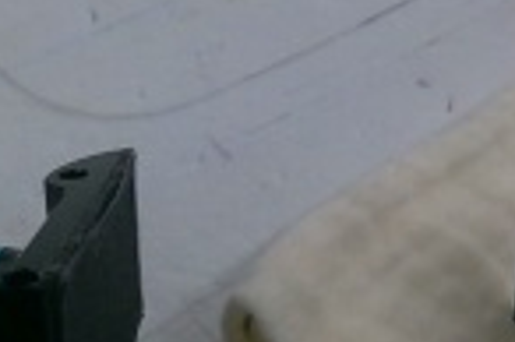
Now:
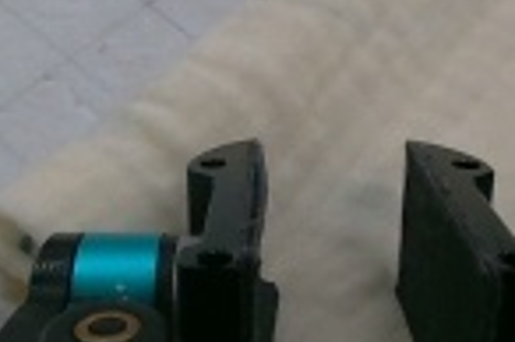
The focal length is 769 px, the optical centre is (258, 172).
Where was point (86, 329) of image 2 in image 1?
on the gripper
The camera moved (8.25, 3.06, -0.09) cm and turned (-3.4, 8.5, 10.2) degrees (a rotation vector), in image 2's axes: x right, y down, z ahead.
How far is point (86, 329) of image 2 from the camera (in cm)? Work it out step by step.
In image 1: it moves with the camera, so can't triangulate
Depth ≈ 7.2 cm
